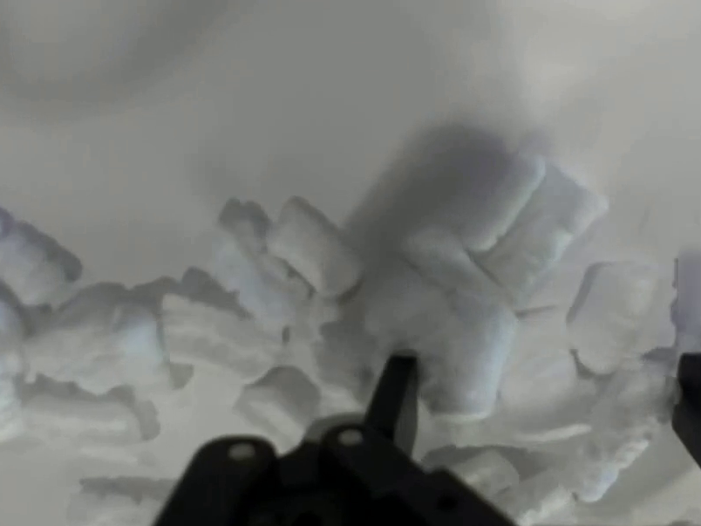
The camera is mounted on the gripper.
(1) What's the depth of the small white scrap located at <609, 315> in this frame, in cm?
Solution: 16.4 centimetres.
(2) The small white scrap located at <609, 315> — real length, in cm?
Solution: 3.0 centimetres.
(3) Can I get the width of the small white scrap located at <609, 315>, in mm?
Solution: 19 millimetres.
